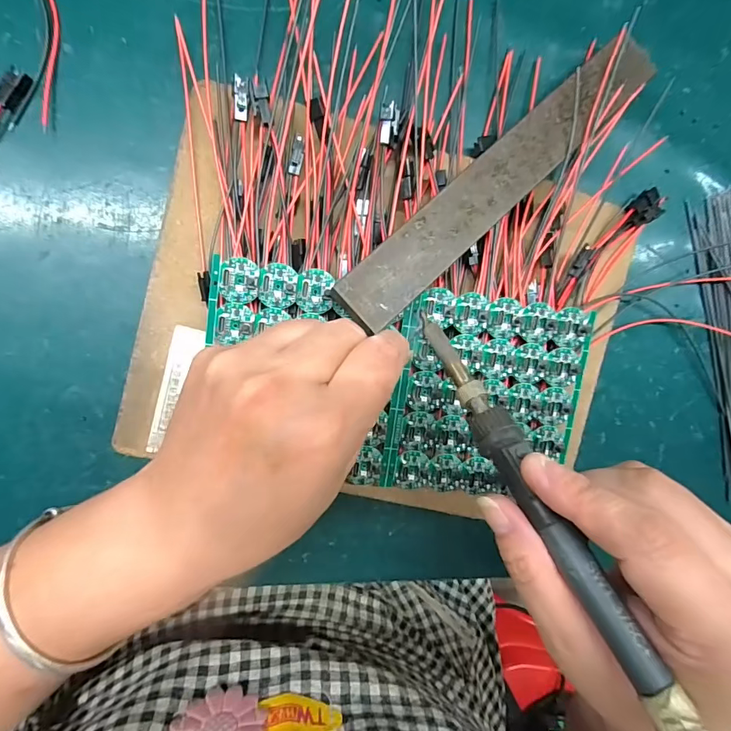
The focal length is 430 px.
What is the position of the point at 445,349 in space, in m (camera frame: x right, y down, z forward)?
(0.039, -0.008, 0.212)

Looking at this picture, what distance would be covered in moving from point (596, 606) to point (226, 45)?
0.967ft

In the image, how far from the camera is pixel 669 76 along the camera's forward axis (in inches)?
10.12

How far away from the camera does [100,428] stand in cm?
22.7

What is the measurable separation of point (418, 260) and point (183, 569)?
0.161 m

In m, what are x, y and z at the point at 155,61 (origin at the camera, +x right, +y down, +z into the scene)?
(-0.104, -0.150, 0.215)

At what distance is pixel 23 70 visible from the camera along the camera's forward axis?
0.205 metres

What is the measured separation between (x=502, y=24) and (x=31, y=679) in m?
0.378

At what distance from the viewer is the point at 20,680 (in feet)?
0.553

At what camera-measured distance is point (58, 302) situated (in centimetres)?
22.0

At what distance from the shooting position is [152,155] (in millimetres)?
219

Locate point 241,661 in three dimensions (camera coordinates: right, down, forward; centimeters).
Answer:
(-6.3, 14.9, 21.9)

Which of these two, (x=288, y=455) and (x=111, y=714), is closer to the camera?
(x=288, y=455)

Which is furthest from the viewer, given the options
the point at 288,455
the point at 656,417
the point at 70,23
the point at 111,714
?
the point at 656,417

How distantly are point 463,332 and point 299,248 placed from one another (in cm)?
9.5

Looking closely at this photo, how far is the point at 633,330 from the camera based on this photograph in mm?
264

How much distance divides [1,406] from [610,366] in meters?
0.336

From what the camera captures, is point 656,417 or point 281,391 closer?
point 281,391

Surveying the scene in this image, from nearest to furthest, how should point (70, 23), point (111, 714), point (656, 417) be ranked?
point (111, 714) → point (70, 23) → point (656, 417)

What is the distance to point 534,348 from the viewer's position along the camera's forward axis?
0.771ft

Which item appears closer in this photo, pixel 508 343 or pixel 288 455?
pixel 288 455

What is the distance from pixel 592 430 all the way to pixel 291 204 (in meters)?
0.217

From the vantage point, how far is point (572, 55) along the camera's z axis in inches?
9.69
